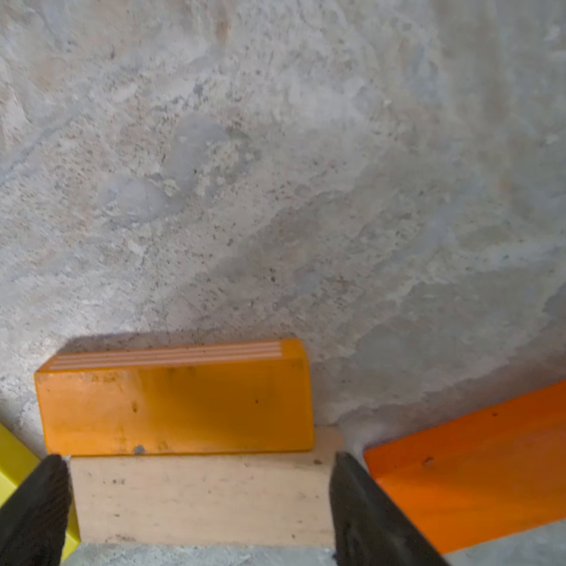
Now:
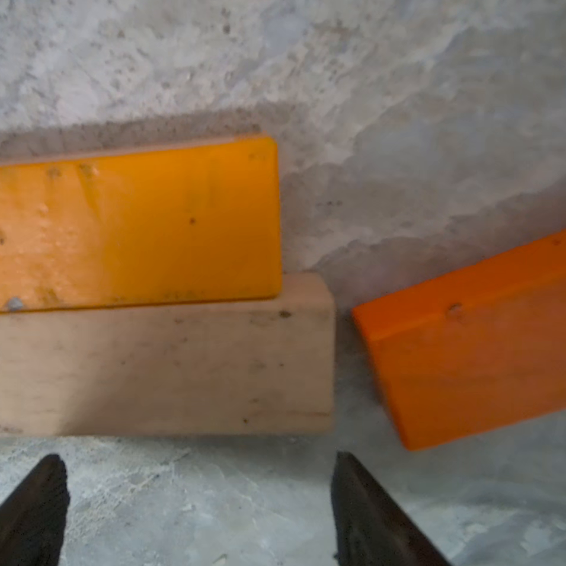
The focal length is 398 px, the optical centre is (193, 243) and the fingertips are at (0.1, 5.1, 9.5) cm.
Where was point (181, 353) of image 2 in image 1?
[249, 486]
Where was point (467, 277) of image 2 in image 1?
[437, 436]
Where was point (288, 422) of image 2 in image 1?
[324, 538]
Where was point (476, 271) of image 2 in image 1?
[443, 432]
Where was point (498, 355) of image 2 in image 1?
[463, 493]
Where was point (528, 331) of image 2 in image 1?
[479, 477]
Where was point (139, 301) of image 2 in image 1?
[222, 450]
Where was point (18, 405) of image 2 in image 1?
[134, 520]
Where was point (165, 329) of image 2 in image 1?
[238, 470]
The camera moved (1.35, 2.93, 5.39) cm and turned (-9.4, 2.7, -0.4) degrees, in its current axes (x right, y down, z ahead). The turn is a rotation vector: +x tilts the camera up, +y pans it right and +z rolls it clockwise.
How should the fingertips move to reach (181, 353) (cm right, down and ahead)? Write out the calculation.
Match in image 1: (249, 486)
Lens distortion: small, but non-square pixels can throw off triangulation
Estimated depth ≈ 8.3 cm
Right of the camera ≈ -0.2 cm
Down from the camera ≈ 2.1 cm
From the fingertips = (right, down, depth) - fingertips = (-0.2, 2.1, 8.3) - (0.1, 5.1, 9.5) = (-0.3, -3.0, -1.2) cm
Between the fingers? no
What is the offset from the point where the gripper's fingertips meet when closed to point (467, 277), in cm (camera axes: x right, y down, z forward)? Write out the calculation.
Match in image 1: (437, 436)
Lens distortion: small, but non-square pixels can throw off triangulation
Estimated depth ≈ 8.3 cm
Right of the camera = (x - centre x) · depth / focal length = (467 - 193) · 8.3 / 398 = 5.7 cm
Down from the camera = (y - centre y) · depth / focal length = (277 - 243) · 8.3 / 398 = 0.7 cm
From the fingertips = (right, down, depth) - fingertips = (5.7, 0.7, 8.3) - (0.1, 5.1, 9.5) = (5.6, -4.4, -1.2) cm
Between the fingers? no
